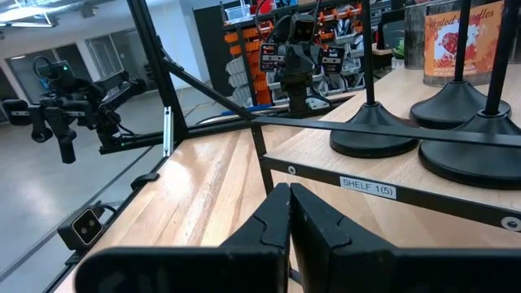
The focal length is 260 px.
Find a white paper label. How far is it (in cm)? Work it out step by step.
Location: (378, 190)
Opposite edges: (340, 182), (396, 193)
Size in pixels = sqrt((396 - 340)**2 + (193 - 182)**2) = 57 px
Physical size ~ 3.7 cm
Distance from the camera = focal length * physical size / size in pixels = 260 * 3.7 / 57 = 16.9 cm
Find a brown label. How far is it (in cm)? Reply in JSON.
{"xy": [442, 24], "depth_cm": 31.5}
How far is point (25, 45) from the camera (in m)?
4.26
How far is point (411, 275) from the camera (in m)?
0.03
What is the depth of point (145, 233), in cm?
42.2
